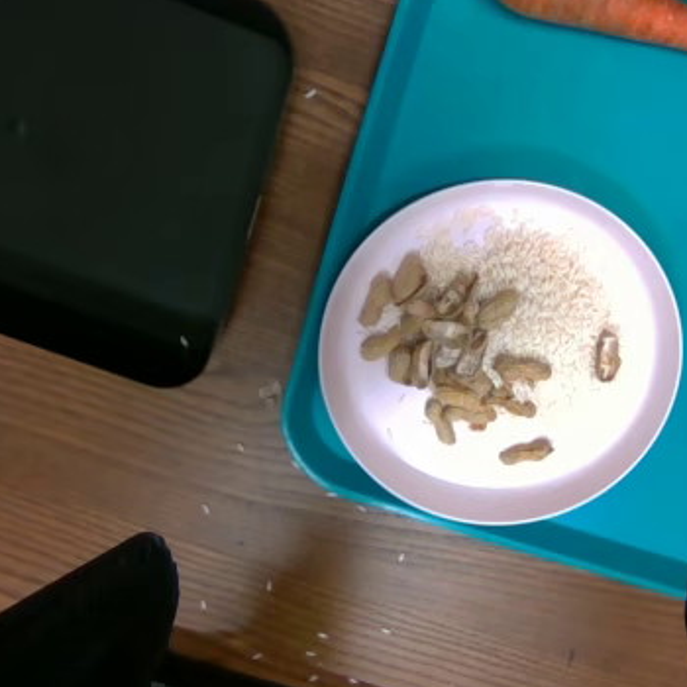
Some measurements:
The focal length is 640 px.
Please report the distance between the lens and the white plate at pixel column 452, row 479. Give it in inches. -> 14.3 in
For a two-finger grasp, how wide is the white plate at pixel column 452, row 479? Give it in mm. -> 187 mm
